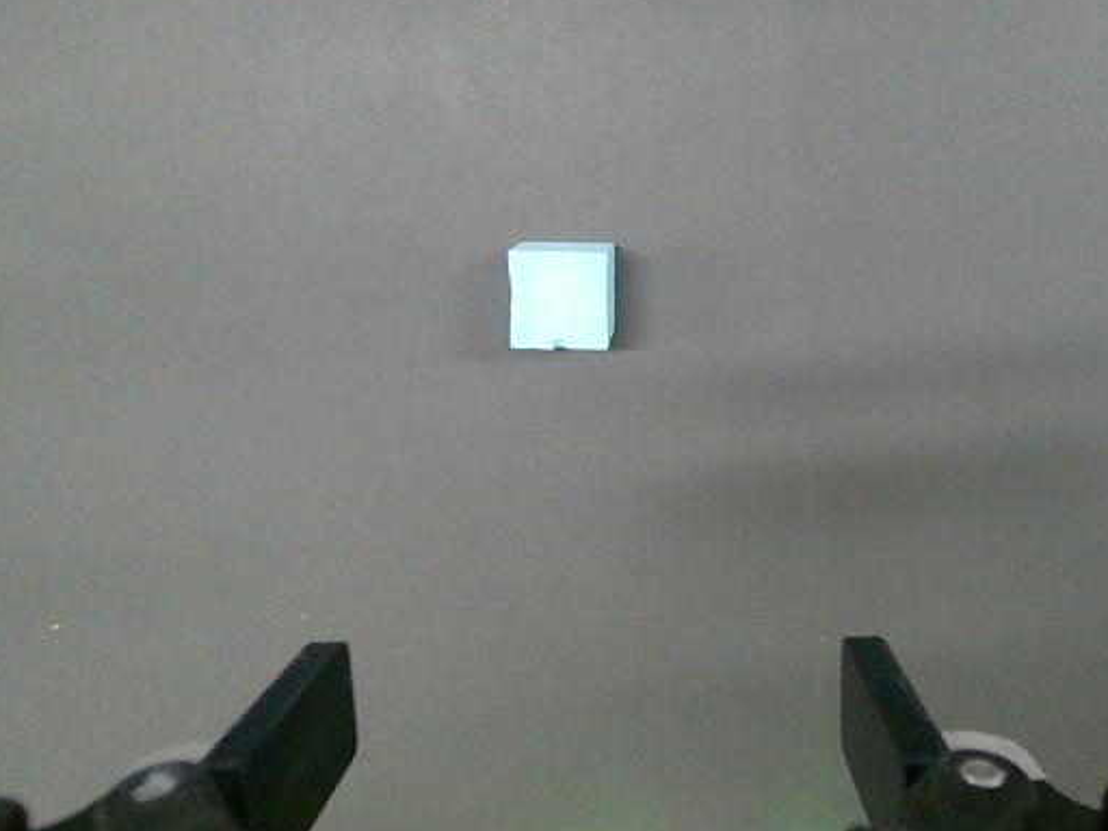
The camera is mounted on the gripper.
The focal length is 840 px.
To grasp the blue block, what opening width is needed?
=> 2.4 inches
